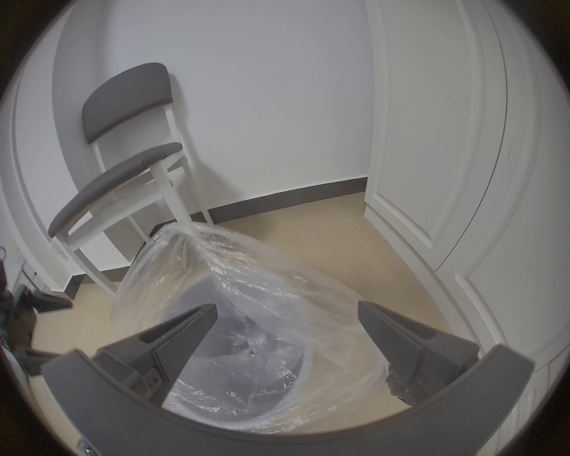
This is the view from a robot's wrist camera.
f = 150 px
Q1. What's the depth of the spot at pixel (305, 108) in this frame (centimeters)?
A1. 52.7 cm

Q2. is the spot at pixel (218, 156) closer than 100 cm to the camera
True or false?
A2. true

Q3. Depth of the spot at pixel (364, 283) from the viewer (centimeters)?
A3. 43.0 cm

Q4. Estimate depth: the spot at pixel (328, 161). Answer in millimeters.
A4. 696 mm

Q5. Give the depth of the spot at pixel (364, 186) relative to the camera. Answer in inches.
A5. 32.1 in

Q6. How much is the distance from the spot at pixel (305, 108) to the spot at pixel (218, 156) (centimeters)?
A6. 41.7 cm

